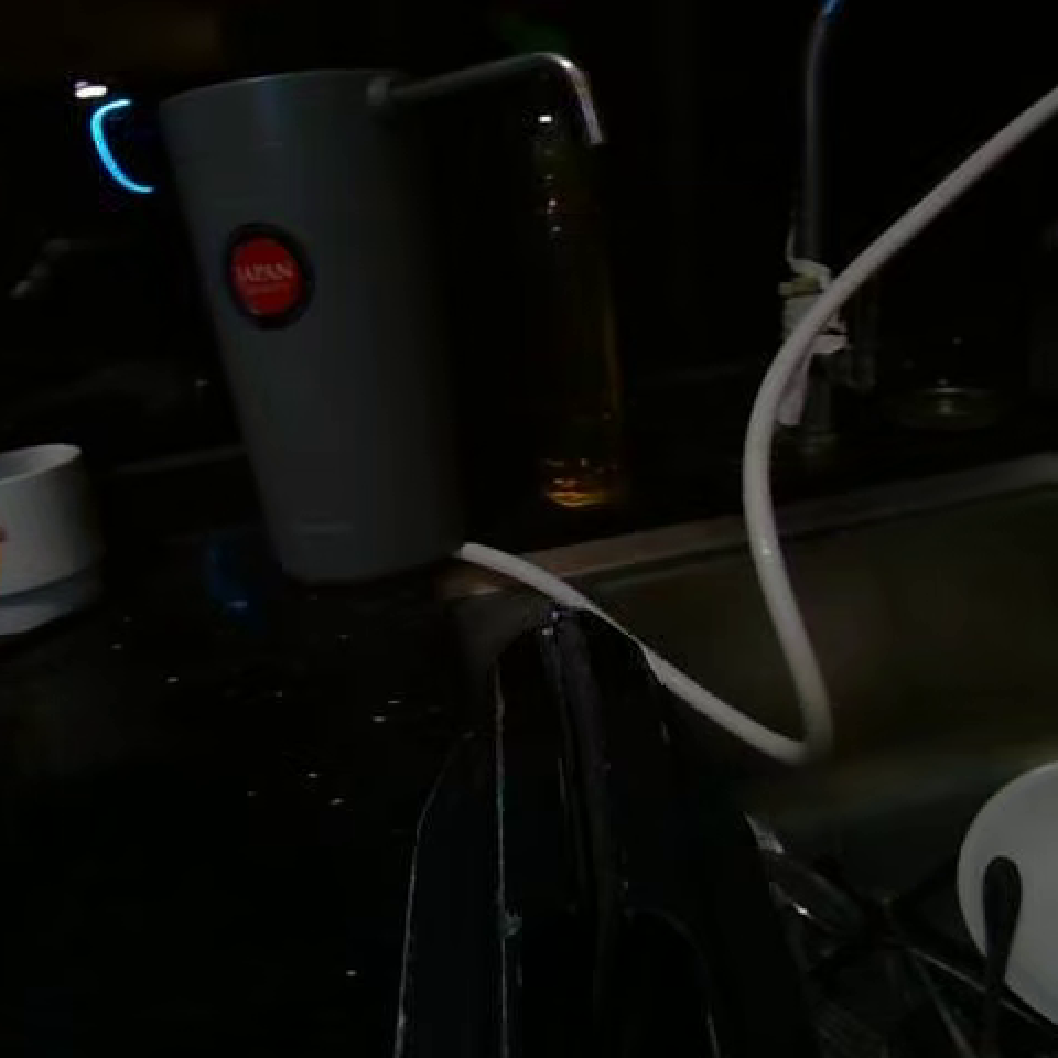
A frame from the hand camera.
Of the two objects, the small cup and the red label, the one with the shorter real length is the red label.
Horizontal move in the image needed to bring the red label to the small cup: left.
Looking at the image, the red label is positioned relative to the small cup in this vertical direction: up.
